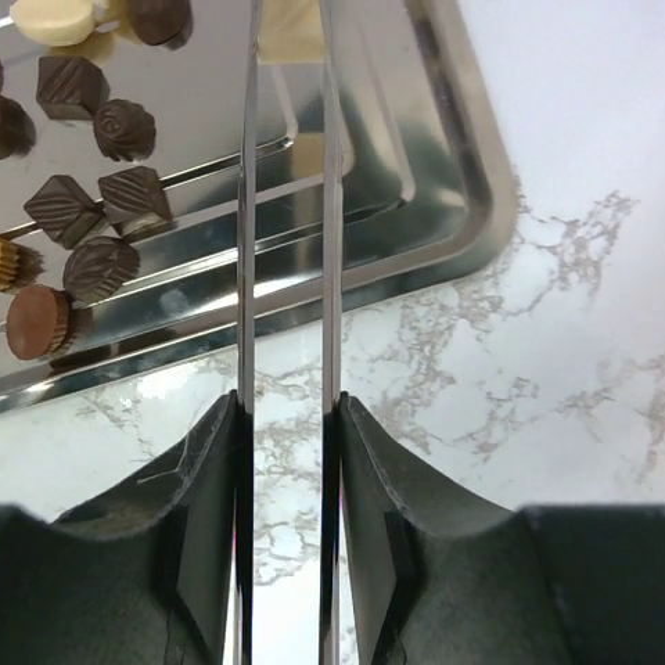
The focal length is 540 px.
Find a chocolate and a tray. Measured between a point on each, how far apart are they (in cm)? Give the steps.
Chocolate: at (123, 125), depth ≈ 25.3 cm
Tray: at (428, 180), depth ≈ 25.2 cm
Gap in the image plane ≈ 14.5 cm
Depth gap = 25.3 − 25.2 = 0.1 cm
Straight-line distance = √(gap in the image plane² + depth gap²) = √(14.5² + 0.1²) = 14.5 cm
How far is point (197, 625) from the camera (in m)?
0.080
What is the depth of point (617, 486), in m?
0.242
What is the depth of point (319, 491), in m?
0.254
